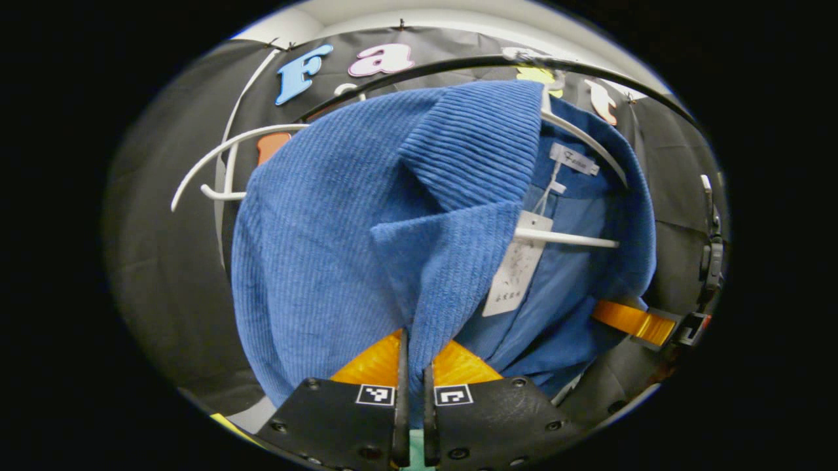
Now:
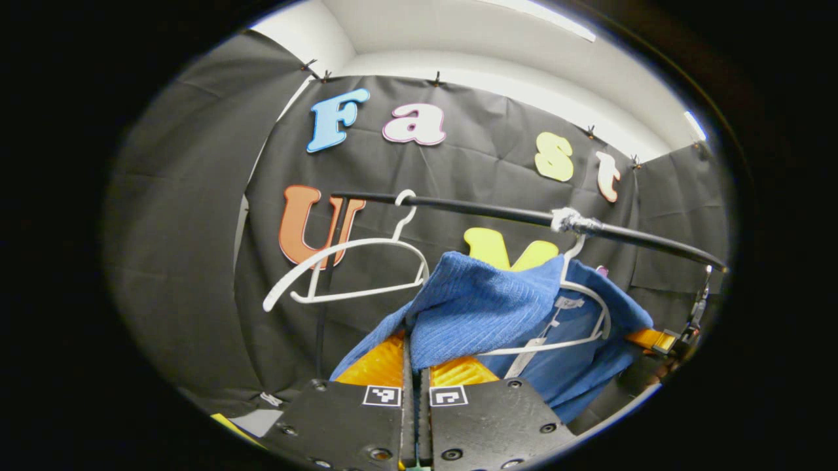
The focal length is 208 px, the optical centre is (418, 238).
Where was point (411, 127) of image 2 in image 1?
[377, 62]
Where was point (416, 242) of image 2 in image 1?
hidden
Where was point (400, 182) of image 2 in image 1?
hidden
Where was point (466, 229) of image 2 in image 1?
hidden
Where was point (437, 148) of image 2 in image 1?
[407, 75]
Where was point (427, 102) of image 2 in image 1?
[393, 42]
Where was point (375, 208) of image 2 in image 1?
hidden
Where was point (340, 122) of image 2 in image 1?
[305, 73]
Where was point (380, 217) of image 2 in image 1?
hidden
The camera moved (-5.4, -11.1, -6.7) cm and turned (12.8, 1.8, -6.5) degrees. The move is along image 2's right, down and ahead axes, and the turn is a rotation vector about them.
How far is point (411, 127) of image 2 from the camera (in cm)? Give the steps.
Match in image 1: (377, 62)
Lens distortion: too large to triangulate
Estimated depth: about 61.1 cm
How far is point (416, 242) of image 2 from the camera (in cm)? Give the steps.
Match in image 1: hidden, so can't triangulate
Estimated depth: about 58.9 cm
